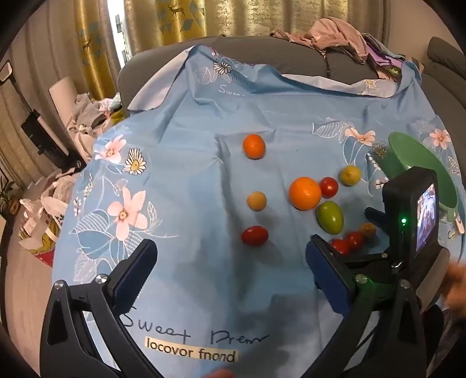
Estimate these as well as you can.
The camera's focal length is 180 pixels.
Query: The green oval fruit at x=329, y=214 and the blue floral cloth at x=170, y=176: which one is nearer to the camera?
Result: the green oval fruit
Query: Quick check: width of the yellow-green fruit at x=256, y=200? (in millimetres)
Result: roughly 26 mm
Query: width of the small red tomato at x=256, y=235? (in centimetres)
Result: roughly 3.2 cm
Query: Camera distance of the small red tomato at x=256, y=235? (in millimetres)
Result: roughly 200 mm
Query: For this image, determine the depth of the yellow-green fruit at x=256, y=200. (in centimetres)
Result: roughly 23.7 cm
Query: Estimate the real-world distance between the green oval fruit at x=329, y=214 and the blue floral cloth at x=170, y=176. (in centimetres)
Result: roughly 24.6 cm
